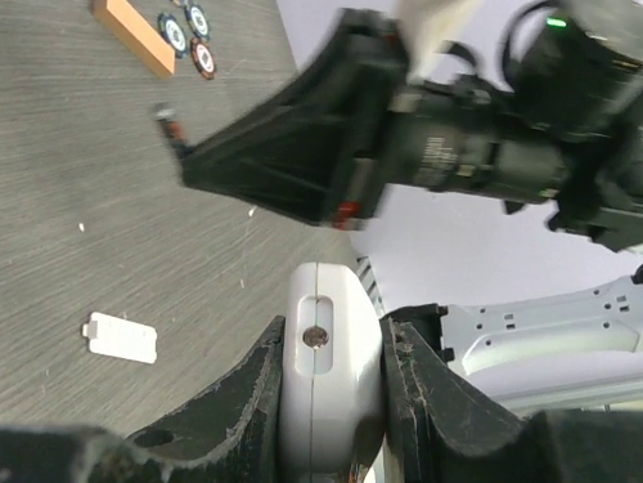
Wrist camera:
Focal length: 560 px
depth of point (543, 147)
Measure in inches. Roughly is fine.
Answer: 12 inches
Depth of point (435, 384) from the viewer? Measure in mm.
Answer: 93 millimeters
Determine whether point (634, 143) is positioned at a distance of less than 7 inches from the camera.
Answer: No
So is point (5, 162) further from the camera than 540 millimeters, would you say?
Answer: No
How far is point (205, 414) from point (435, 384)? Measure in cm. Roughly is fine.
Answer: 4 centimeters
